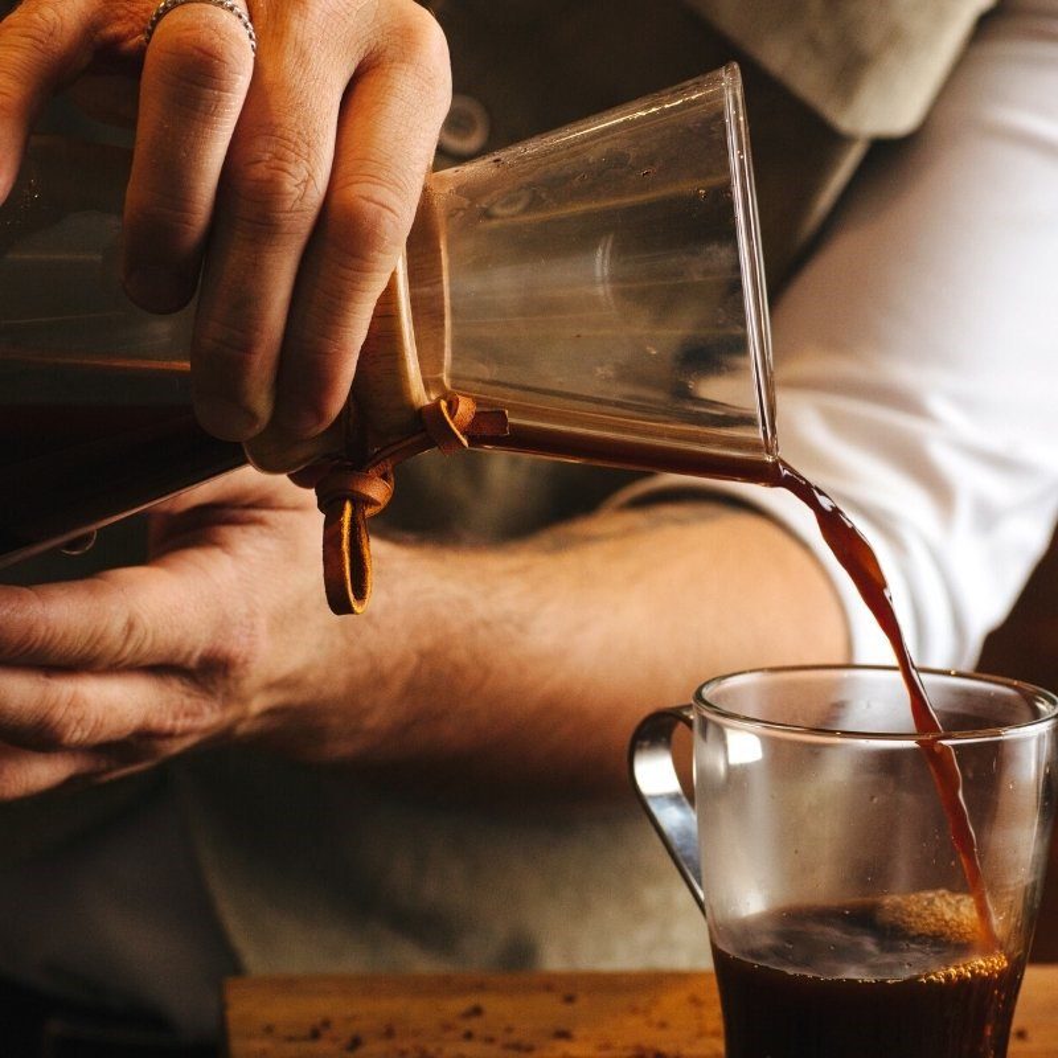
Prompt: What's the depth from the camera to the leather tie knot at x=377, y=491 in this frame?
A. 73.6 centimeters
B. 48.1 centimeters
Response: B

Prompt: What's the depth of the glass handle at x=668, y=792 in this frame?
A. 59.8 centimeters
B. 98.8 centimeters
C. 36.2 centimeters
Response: A

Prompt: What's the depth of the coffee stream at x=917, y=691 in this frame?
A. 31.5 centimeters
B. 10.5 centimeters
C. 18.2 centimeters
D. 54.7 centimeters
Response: D

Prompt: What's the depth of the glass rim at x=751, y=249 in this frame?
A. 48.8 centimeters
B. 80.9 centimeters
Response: A

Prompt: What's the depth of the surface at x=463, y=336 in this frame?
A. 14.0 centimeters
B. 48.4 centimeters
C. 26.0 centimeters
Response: B

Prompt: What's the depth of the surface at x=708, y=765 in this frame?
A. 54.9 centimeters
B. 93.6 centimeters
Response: A

